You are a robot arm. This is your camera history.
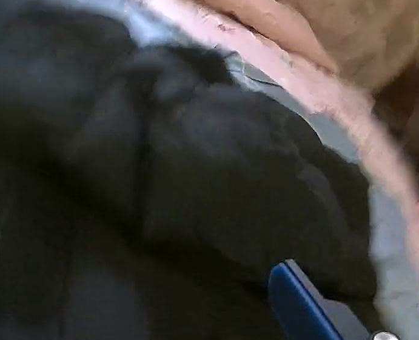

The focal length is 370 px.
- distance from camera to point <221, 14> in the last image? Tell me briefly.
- About 1.10 metres from the camera.
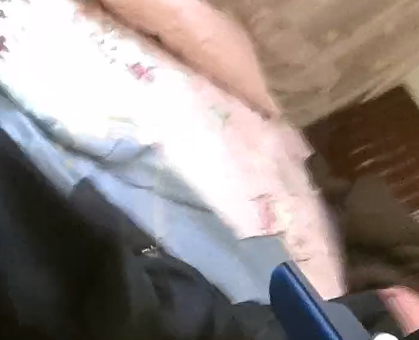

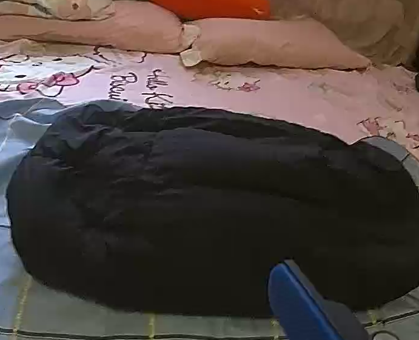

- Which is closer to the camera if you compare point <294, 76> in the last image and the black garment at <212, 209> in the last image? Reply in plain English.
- The black garment at <212, 209> in the last image, it seems.
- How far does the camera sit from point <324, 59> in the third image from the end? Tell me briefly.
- I'd say 1.36 metres.
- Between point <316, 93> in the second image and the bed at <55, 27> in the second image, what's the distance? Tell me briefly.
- I'd say 1.27 metres.
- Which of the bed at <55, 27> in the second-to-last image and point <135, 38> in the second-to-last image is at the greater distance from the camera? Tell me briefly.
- Point <135, 38> in the second-to-last image lies farther out.
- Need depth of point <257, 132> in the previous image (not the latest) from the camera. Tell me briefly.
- It's roughly 1.02 metres from the lens.
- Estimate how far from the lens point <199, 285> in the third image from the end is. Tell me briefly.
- Approximately 0.23 metres.
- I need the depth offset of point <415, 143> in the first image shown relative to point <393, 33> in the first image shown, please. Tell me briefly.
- Roughly -0.40 metres.
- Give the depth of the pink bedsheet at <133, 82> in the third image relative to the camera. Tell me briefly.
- Somewhere near 0.94 metres.
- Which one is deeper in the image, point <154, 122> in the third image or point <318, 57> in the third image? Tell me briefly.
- Looks like point <318, 57> in the third image.
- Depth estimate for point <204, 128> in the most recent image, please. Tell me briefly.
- Looks like 0.55 metres.
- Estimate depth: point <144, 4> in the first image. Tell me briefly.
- 0.74 metres from the camera.
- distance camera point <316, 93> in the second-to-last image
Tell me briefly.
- It's 1.56 metres away.
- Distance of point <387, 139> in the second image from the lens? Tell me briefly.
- Roughly 1.56 metres from the viewpoint.
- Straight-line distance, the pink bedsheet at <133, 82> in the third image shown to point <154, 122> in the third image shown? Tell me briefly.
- It's about 0.43 metres.
